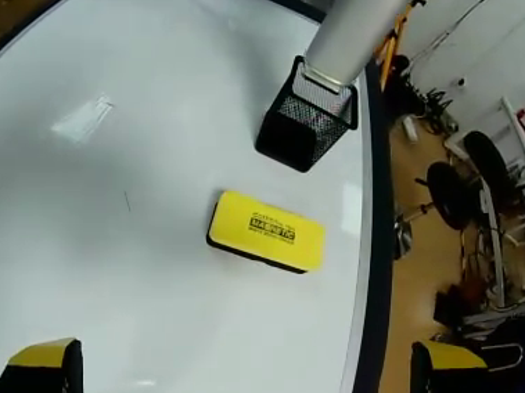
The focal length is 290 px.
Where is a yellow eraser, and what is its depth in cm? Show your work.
Location: (254, 230)
Opposite edges: (214, 215), (322, 251)
Size in the image = sqrt((322 - 214)^2 + (251 - 215)^2) = 114 px
Actual size: about 11.0 cm
Distance from the camera = focal length * actual size / size in the image = 290 * 11.0 / 114 = 28.0 cm
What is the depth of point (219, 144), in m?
0.319
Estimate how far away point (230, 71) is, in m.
0.372
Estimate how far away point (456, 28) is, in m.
1.525
